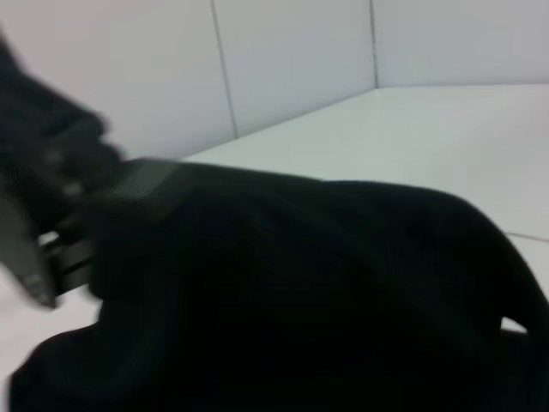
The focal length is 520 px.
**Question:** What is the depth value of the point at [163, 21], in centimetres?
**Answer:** It's roughly 81.9 centimetres from the lens.

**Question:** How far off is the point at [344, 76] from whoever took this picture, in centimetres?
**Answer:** About 110.8 centimetres.

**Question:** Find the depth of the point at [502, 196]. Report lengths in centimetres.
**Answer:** 49.9 centimetres, roughly.

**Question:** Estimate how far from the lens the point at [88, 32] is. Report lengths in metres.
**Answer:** 0.750 metres, roughly.

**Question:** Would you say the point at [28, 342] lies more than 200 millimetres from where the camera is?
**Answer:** yes

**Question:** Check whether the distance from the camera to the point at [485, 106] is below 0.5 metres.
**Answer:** no

